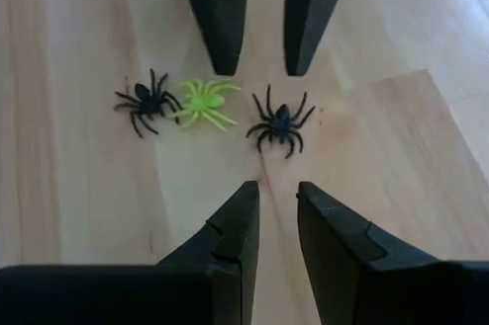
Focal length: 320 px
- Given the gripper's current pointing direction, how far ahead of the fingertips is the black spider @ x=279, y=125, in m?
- 0.041 m forward.
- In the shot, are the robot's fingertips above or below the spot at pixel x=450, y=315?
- In the shot, the robot's fingertips are above the spot at pixel x=450, y=315.
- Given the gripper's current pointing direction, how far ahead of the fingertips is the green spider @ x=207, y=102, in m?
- 0.049 m forward.
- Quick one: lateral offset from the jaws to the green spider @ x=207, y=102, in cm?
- I'd say 3.2 cm to the left.
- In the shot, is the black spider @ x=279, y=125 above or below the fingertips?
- The black spider @ x=279, y=125 appears above the fingertips in the shot.
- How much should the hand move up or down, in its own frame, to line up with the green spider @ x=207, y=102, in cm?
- It's 2.3 cm up in the gripper's frame.
